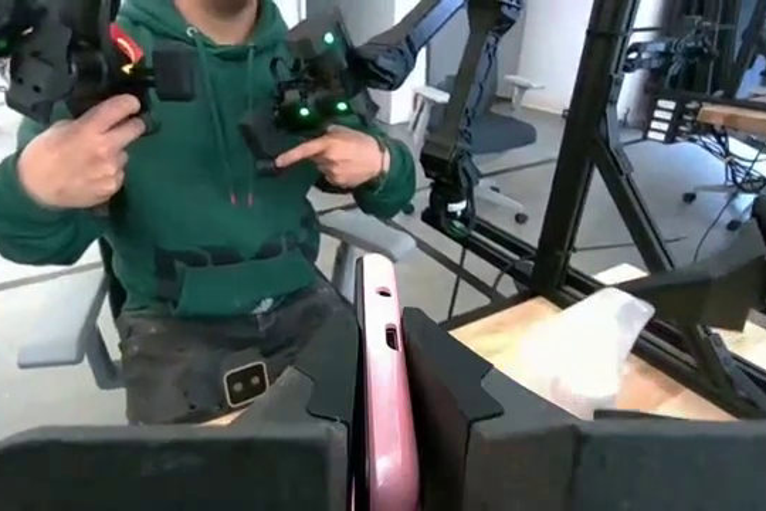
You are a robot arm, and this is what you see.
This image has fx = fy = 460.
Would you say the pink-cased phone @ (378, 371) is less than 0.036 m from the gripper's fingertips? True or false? True
